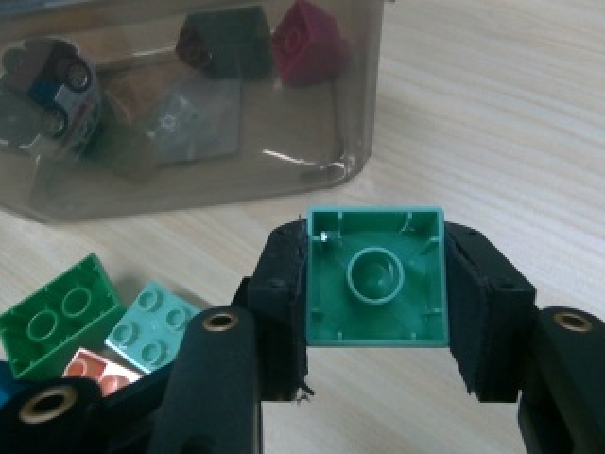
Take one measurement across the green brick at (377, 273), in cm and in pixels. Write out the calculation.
Physical size ≈ 3.0 cm
Edges: (377, 209), (377, 345)
Apparent size = 345 - 209 = 136 px
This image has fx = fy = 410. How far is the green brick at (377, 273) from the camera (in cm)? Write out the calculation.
Depth = focal length * physical size / apparent size = 410 * 3.0 / 136 = 9.0 cm
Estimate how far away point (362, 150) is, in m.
0.196
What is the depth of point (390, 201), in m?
0.206
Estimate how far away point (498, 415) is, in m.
0.160
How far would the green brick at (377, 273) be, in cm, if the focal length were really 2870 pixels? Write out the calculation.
Depth = focal length * physical size / apparent size = 2870 * 3.0 / 136 = 63.3 cm
